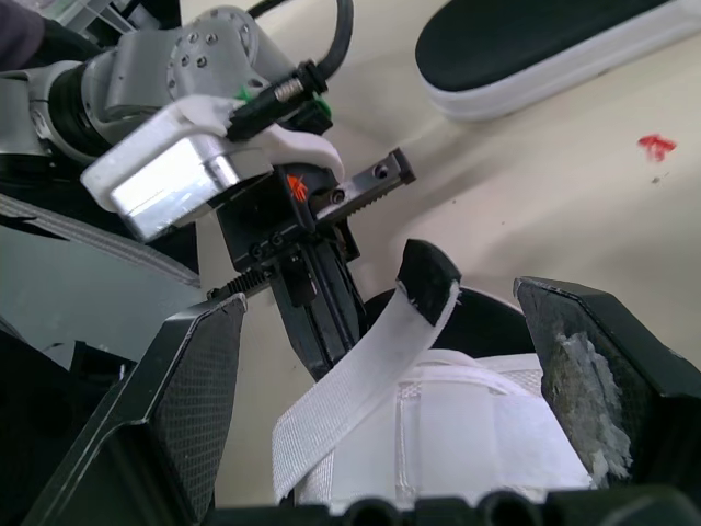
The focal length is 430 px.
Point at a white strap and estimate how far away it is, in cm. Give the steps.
Location: (356, 386)
Opposite edges: (338, 365), (380, 402)
Apparent size = √((380 − 338)² + (402 − 365)²) = 56 px
True size ≈ 1.8 cm
Distance from the camera = focal length × true size ÷ apparent size = 430 × 1.8 ÷ 56 = 13.8 cm
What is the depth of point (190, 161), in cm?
12.1
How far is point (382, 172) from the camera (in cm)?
16.0
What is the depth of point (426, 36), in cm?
24.3
